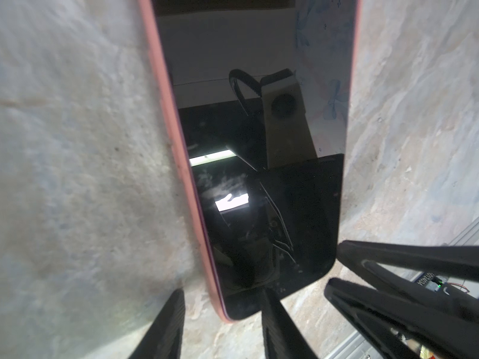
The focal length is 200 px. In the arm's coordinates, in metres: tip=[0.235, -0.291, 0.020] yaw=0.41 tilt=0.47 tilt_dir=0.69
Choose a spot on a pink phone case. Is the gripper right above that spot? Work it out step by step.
Pink phone case: at (171, 124)
Going straight down, the gripper lands at: (217, 293)
Offset right in the picture ≈ -0.015 m
Offset up in the picture ≈ 0.074 m
Picture right, in the arm's axes = (cos(yaw), sin(yaw)) = (cos(0.41), sin(0.41)) = (0.917, 0.399)
Picture up, in the arm's axes = (-sin(yaw), cos(yaw)) = (-0.399, 0.917)
Move = offset right · picture right + offset up · picture up = -0.015 · (0.917, 0.399) + 0.074 · (-0.399, 0.917) = (-0.043, 0.062) m
Target = tip + move = (0.235, -0.291) + (-0.043, 0.062) = (0.192, -0.229) m
Length of the move = √((-0.043)² + 0.062²) = 0.075 m
Lined up (within 0.02 m)? 0.075 ≥ 0.02, so no
